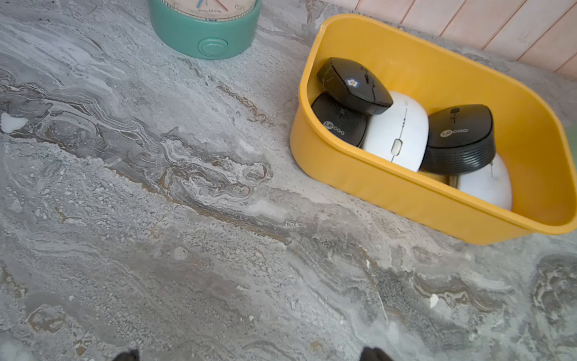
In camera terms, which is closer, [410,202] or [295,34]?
[410,202]

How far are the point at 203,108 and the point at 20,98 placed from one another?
0.519 ft

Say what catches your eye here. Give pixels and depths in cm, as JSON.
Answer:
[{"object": "storage box", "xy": [394, 193], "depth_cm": 24.1}]

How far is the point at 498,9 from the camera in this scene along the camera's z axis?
0.46 metres

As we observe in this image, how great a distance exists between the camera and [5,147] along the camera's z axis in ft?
0.62

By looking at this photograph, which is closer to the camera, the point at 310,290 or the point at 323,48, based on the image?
the point at 310,290

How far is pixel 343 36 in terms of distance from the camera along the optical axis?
0.29 m

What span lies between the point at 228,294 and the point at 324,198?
0.12 meters

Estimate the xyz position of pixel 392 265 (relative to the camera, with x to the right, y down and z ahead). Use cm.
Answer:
(8.7, 7.0, 24.4)

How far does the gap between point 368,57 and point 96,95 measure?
275 millimetres

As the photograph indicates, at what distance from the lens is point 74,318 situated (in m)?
0.15

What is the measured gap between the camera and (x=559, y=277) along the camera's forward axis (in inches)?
11.51

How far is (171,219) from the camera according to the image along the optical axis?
0.20 metres

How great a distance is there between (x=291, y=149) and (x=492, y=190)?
0.623 ft

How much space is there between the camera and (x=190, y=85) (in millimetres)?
274

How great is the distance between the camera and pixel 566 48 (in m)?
0.51

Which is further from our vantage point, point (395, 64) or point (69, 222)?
point (395, 64)

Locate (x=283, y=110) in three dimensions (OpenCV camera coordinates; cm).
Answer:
(-0.8, -6.7, 29.3)
